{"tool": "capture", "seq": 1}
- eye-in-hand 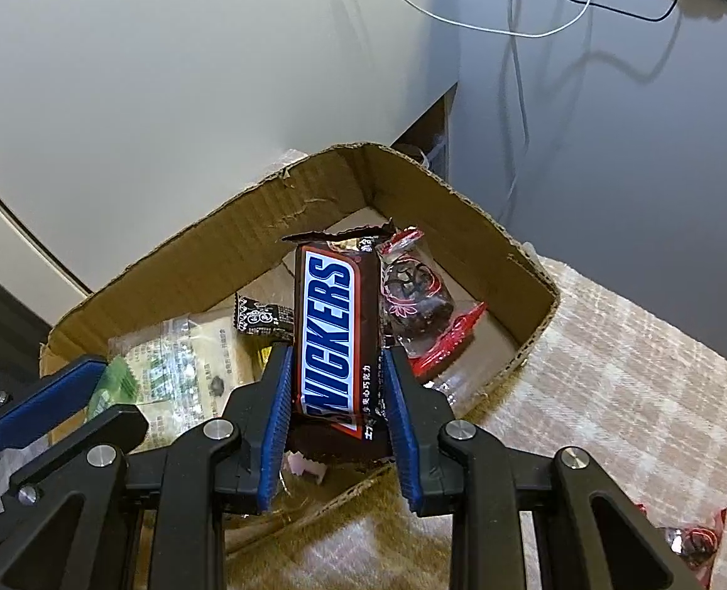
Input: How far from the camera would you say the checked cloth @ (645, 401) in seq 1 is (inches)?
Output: 7.2
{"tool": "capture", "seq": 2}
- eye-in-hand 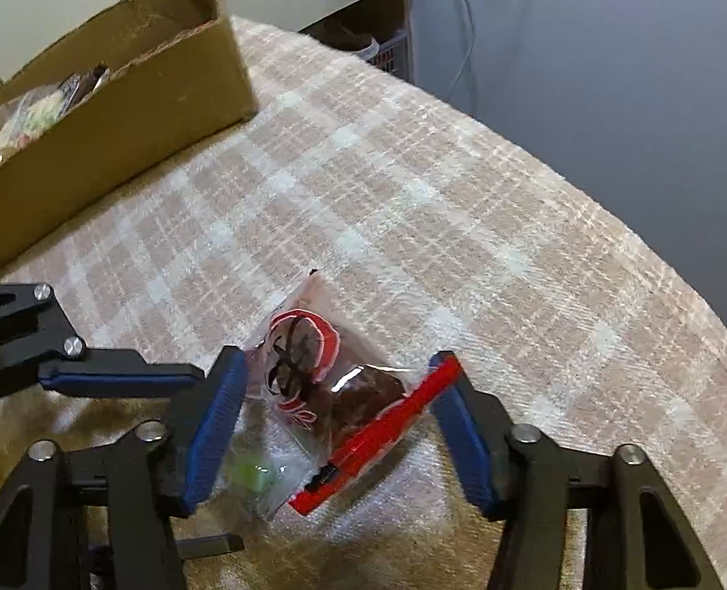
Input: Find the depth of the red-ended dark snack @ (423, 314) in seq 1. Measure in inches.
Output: 7.7
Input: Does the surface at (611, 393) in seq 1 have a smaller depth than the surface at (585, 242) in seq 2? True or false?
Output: false
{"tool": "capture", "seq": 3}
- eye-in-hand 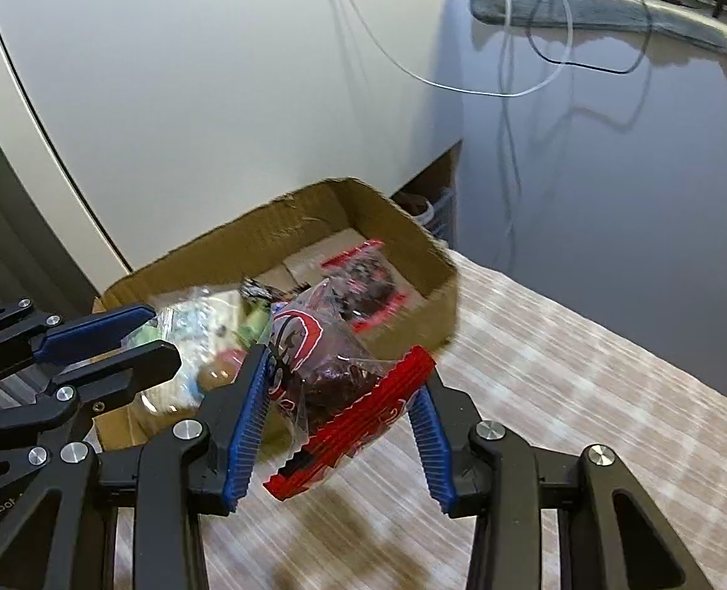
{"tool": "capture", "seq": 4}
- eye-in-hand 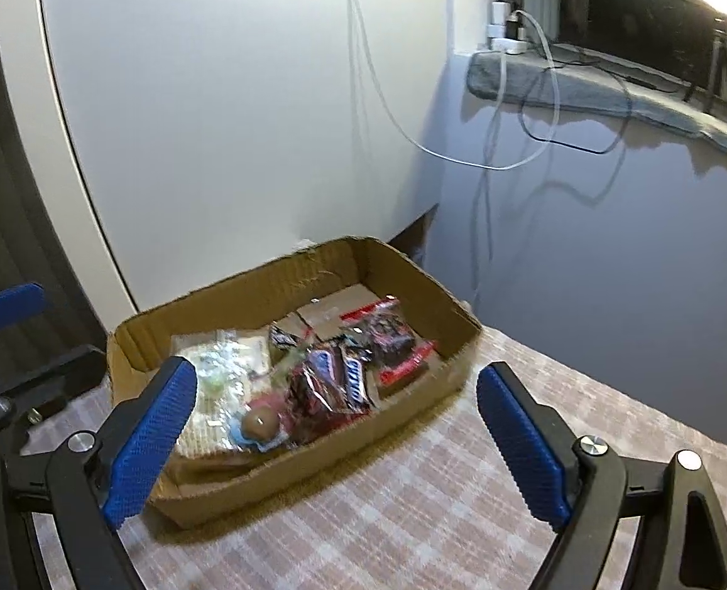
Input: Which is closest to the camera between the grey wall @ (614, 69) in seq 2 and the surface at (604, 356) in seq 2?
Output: surface at (604, 356) in seq 2
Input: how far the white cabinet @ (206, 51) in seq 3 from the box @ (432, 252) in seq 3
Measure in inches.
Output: 11.3
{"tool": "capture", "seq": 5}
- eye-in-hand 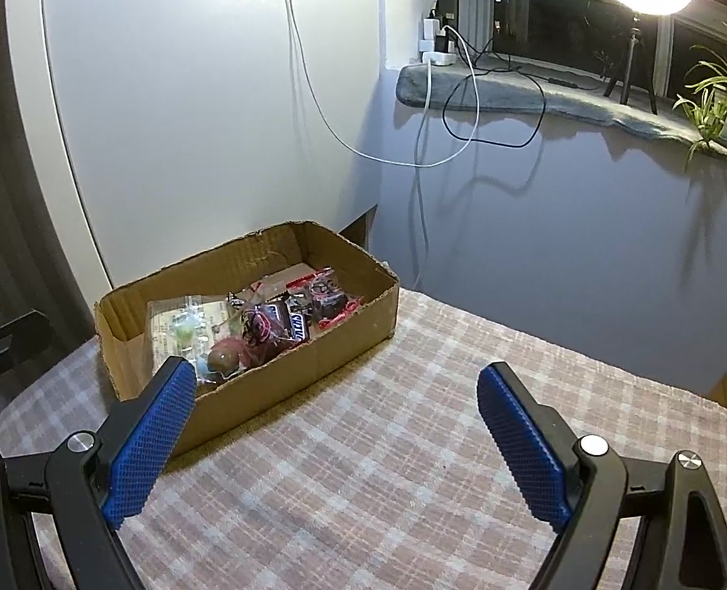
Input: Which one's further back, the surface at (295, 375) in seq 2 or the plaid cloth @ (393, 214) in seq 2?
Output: plaid cloth @ (393, 214) in seq 2
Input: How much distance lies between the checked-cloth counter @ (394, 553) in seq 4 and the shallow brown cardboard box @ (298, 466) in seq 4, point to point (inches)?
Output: 3.5
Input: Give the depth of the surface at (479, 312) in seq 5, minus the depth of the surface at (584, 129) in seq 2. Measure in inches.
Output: 15.4
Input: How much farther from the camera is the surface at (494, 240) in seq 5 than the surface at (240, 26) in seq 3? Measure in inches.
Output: 18.8
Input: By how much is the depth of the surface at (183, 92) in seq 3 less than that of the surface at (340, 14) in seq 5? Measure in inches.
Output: 8.8
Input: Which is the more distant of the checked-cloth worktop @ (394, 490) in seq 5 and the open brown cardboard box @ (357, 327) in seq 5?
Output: open brown cardboard box
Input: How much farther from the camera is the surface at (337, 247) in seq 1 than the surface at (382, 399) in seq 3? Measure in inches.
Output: 0.8
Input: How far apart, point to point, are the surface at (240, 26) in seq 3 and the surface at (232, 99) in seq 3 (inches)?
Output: 3.2
